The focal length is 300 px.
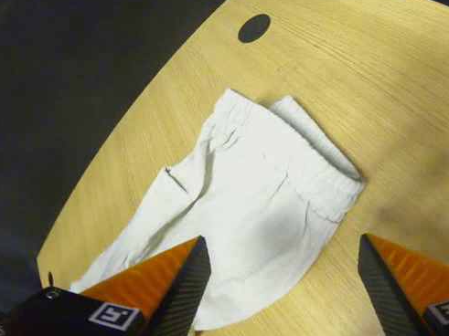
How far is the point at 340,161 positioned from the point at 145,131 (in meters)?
0.330

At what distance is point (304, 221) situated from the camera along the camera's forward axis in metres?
0.221

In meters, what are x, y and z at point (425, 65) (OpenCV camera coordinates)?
(0.170, -0.094, 0.190)

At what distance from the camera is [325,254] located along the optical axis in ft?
0.681

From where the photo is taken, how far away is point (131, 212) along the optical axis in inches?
16.18

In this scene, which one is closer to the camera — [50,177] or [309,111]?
[309,111]

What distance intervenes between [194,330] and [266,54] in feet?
1.198

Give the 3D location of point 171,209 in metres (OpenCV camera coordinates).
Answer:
(-0.062, 0.056, 0.335)

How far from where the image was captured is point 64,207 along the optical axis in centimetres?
63.9

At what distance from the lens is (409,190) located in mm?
179

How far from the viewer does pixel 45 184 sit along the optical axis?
57.9 cm

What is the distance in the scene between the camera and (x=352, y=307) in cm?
17.8

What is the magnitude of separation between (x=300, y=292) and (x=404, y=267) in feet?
0.414

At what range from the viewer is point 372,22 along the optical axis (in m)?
0.239

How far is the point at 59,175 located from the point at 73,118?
166 millimetres

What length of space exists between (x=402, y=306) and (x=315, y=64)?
0.268m

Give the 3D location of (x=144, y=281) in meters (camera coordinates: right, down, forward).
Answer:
(-0.035, 0.055, 0.112)

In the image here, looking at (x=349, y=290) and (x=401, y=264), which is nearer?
(x=401, y=264)

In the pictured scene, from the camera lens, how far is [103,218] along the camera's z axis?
468mm

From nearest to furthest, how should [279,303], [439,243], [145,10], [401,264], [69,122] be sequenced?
[401,264]
[439,243]
[279,303]
[145,10]
[69,122]

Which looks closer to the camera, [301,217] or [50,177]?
[301,217]

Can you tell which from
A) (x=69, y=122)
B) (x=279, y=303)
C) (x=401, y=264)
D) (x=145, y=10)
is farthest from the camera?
(x=69, y=122)

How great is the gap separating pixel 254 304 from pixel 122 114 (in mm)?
456
